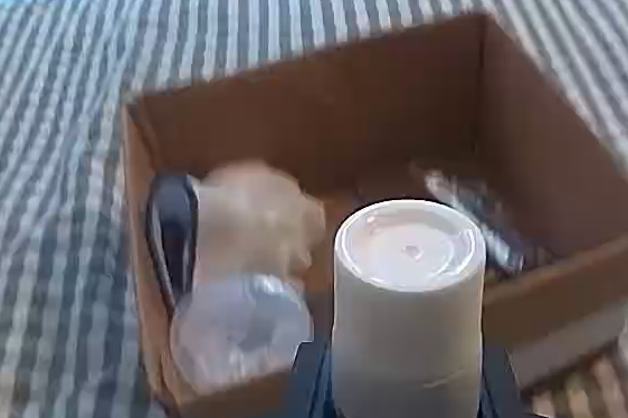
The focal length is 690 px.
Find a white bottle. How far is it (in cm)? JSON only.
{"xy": [408, 259], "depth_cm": 8.6}
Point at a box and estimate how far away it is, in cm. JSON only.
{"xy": [352, 117], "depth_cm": 41.0}
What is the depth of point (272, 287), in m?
0.285
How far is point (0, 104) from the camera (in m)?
0.510
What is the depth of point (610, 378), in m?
0.344
